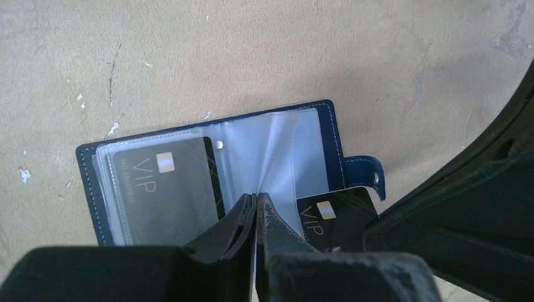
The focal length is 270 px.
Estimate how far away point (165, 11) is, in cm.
15.9
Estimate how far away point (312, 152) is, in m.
0.172
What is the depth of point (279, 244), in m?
0.078
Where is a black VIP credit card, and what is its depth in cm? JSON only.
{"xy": [336, 213], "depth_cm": 15.2}
